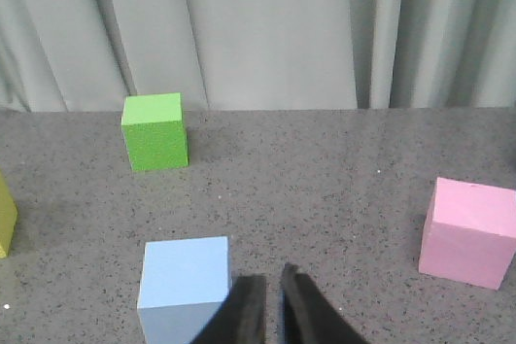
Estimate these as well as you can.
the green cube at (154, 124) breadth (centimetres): 6.3
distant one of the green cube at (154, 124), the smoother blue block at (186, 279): green cube
